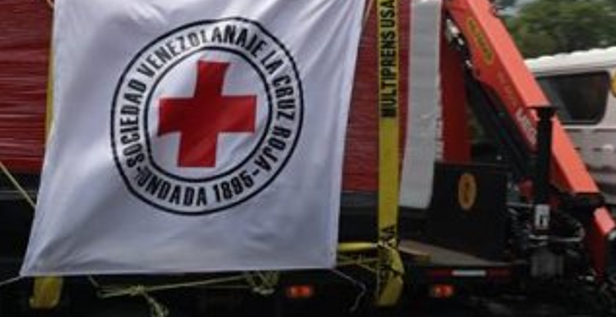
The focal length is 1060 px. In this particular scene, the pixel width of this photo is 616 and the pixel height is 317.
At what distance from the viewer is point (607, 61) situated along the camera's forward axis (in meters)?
6.73

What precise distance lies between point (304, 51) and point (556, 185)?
1.90 metres

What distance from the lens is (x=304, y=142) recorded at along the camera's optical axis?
5.23 metres

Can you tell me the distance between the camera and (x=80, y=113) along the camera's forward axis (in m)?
4.85

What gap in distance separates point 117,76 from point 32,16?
0.47m

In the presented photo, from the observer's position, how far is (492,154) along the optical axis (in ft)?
22.1

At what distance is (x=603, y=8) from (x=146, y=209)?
46.3 meters

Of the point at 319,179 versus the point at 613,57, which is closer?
the point at 319,179

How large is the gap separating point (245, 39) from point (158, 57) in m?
0.44

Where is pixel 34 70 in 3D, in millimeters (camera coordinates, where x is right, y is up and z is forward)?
(-1258, 401, 4860)

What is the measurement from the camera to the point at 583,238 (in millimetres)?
6231

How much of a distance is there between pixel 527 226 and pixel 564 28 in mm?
40628

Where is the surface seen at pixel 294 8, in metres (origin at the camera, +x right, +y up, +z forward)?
(-0.07, 0.73, 5.25)

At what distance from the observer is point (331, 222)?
526 cm

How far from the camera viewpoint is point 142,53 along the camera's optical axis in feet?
16.2

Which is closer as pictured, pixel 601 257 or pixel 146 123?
pixel 146 123

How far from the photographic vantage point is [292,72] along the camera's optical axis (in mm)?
5209

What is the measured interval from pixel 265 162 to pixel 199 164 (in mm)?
337

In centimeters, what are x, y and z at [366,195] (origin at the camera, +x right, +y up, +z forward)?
(30, -19, 542)

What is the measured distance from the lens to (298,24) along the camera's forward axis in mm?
5241
